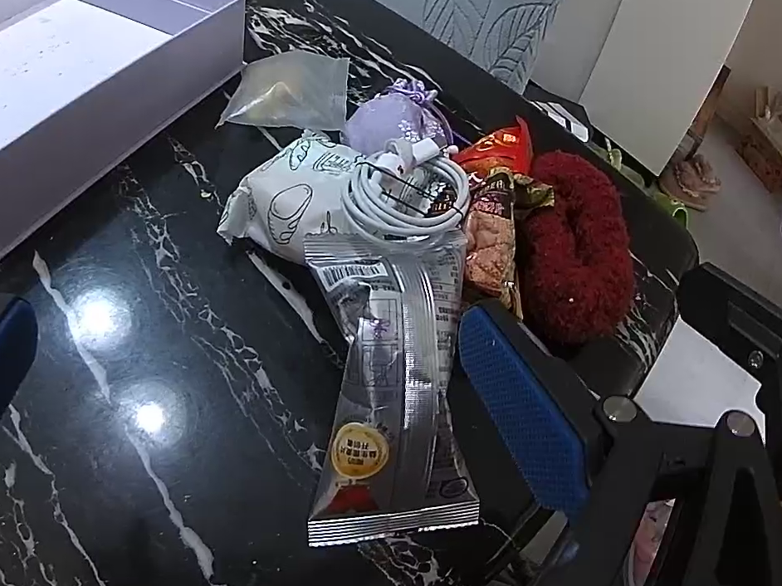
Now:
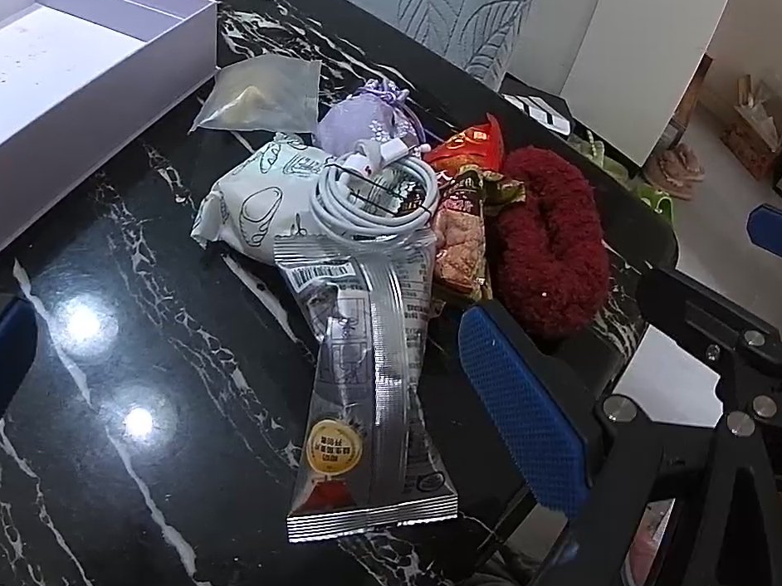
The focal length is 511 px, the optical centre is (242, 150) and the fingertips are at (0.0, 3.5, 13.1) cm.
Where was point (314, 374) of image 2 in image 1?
[341, 375]
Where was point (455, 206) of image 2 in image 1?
[486, 208]
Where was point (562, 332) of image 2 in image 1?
[584, 338]
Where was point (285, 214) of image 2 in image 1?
[316, 212]
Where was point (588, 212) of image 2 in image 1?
[615, 219]
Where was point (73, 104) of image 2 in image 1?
[97, 96]
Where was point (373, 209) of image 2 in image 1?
[405, 209]
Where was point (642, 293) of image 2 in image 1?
[684, 295]
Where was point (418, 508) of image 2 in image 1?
[440, 514]
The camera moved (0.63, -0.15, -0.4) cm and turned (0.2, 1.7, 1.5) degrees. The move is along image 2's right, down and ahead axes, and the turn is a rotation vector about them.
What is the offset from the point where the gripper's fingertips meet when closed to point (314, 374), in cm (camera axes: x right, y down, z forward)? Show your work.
In image 1: (341, 375)
Lens distortion: too large to triangulate
Depth ≈ 20.7 cm
Right of the camera ≈ 3.2 cm
Down from the camera ≈ 9.8 cm
From the fingertips = (right, down, depth) − fingertips = (3.2, 9.8, 20.7) − (0.0, 3.5, 13.1) = (3.2, 6.3, 7.6) cm
Is that point where the fingertips would close? no
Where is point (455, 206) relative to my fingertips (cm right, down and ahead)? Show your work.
In image 1: (486, 208)
Lens distortion: too large to triangulate
Depth ≈ 20.4 cm
Right of the camera ≈ 9.1 cm
Down from the camera ≈ 2.4 cm
From the fingertips = (right, down, depth) − fingertips = (9.1, 2.4, 20.4) − (0.0, 3.5, 13.1) = (9.1, -1.1, 7.3) cm
Is that point where the fingertips would close? no
